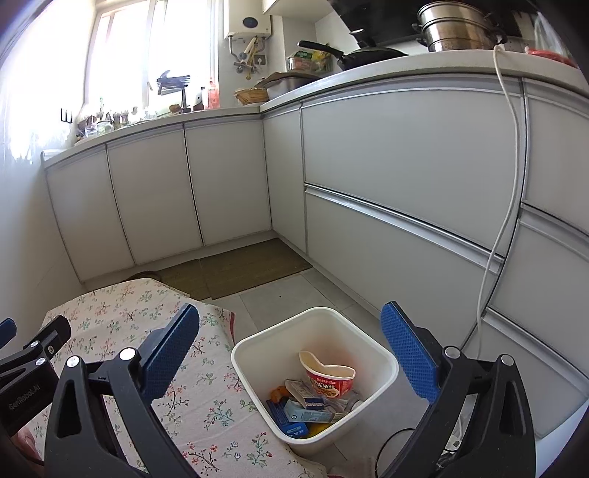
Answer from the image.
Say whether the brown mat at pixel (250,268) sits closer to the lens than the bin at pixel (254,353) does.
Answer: No.
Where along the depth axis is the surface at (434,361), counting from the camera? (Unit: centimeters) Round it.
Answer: 6
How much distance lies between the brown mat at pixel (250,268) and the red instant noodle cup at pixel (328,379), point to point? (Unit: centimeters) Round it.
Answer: 79
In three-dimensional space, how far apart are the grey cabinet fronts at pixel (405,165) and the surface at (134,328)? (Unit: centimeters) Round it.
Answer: 71
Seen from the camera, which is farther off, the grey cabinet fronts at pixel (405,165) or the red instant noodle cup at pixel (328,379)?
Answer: grey cabinet fronts
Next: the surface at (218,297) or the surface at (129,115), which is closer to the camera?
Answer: surface at (218,297)
